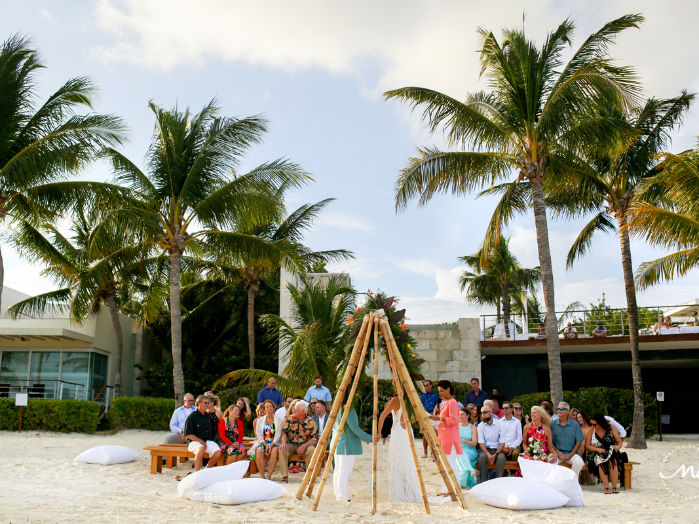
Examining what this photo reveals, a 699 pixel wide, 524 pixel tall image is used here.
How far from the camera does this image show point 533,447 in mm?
7972

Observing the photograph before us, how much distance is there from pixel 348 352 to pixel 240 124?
739cm

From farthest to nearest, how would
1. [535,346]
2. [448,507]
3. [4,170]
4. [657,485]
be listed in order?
[535,346] > [4,170] > [657,485] > [448,507]

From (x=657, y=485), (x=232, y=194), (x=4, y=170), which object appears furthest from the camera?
(x=232, y=194)

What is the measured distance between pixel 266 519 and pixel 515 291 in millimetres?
24964

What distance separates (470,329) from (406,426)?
10362 mm

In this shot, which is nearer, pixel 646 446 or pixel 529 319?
pixel 646 446

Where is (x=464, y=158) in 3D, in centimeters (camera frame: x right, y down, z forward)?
(237, -213, 1207)

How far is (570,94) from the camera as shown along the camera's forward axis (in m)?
11.2

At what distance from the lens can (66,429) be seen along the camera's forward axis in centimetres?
1400

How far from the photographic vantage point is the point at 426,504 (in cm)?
614

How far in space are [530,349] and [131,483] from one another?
519 inches

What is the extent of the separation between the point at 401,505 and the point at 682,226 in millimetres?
8613

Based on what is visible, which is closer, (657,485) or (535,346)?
(657,485)

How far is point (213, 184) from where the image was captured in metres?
13.7

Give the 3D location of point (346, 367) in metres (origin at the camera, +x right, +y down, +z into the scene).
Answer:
(-0.04, 1.33, 7.34)

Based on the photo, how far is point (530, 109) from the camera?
1158cm

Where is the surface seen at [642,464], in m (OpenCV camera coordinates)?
(5.26, 3.64, 10.46)

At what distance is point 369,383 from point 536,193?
5766mm

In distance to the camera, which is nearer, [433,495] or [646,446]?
[433,495]

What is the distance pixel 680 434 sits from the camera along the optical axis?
17637 millimetres

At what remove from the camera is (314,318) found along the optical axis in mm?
14645

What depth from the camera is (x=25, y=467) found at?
9.18 metres
